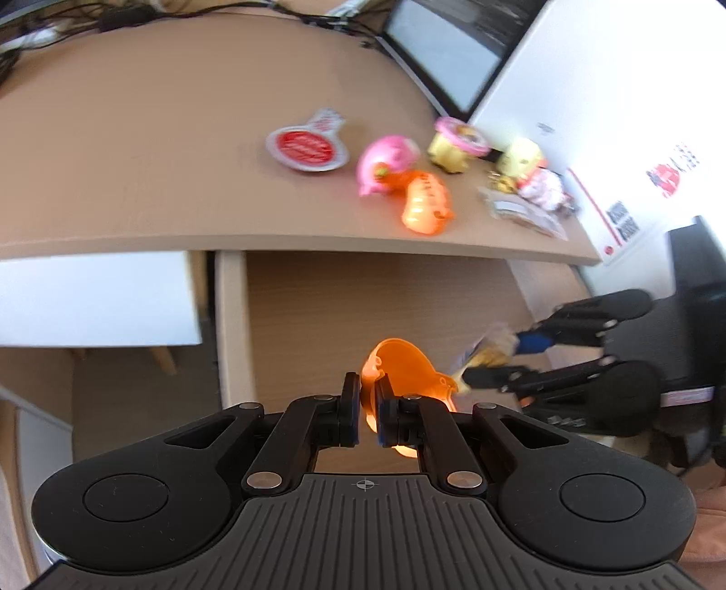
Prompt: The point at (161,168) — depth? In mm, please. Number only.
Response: 226

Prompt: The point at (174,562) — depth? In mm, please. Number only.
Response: 35

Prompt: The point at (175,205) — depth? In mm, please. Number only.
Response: 218

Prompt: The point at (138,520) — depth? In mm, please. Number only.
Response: 42

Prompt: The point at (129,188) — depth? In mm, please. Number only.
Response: 206

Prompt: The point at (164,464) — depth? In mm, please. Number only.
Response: 59

